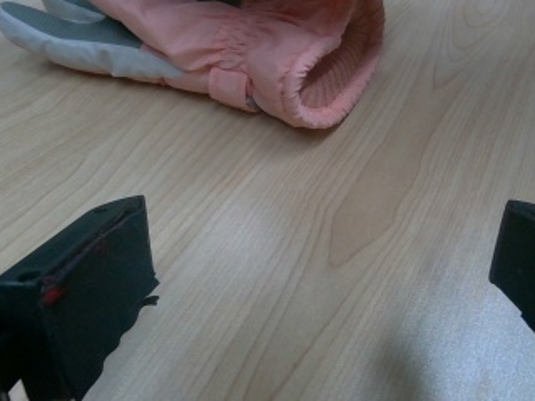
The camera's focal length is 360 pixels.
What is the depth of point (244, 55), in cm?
16.4
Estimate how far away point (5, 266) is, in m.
0.14
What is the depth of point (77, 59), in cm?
20.3
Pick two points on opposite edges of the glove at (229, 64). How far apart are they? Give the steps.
True span ≈ 17.8 cm
Edge pixels: (62, 64), (375, 64)
Span in the image = 375 − 62 = 313 px
